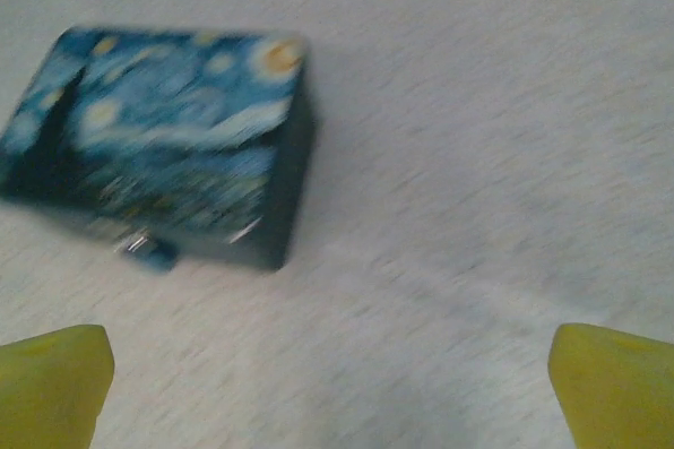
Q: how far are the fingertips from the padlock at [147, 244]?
The fingertips are 0.197 meters from the padlock at [147, 244].
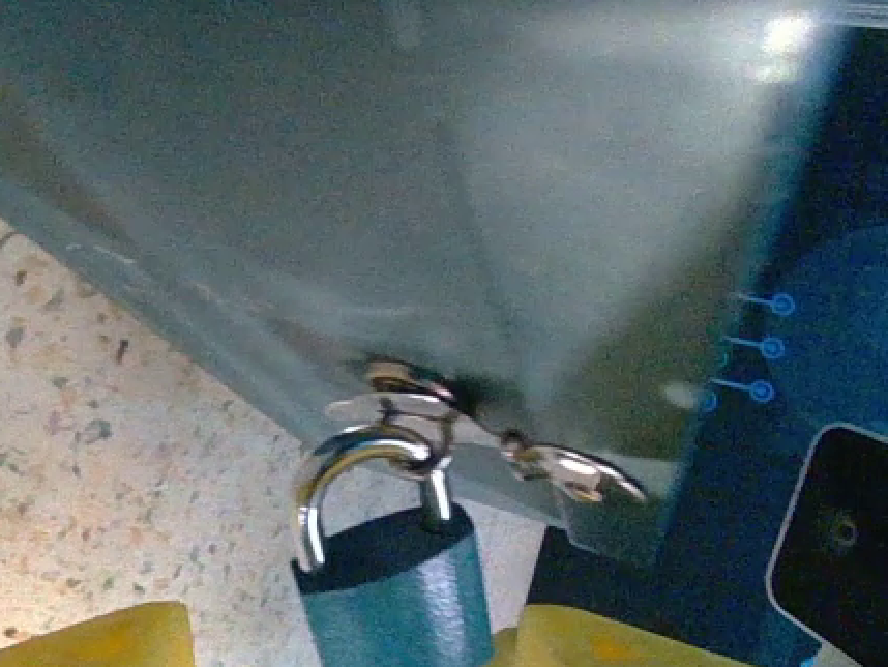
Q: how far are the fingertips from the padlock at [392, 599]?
The fingertips are 0.011 meters from the padlock at [392, 599].
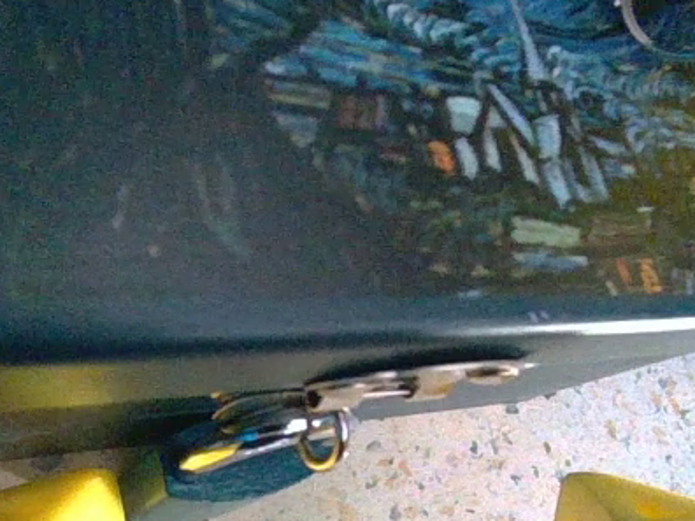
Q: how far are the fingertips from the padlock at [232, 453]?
The fingertips are 0.024 meters from the padlock at [232, 453].
